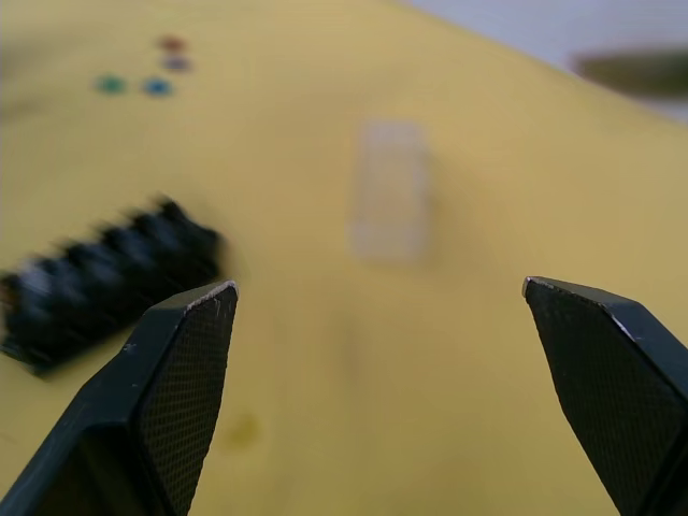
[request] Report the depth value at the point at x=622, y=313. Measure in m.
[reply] roughly 0.071 m
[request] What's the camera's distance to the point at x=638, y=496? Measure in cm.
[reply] roughly 6.4 cm
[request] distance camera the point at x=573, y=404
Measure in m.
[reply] roughly 0.082 m
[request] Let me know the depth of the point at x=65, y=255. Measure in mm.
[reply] roughly 197 mm
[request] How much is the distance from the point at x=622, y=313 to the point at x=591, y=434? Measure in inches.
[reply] roughly 0.9 in
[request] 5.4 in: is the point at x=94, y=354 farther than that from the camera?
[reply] yes
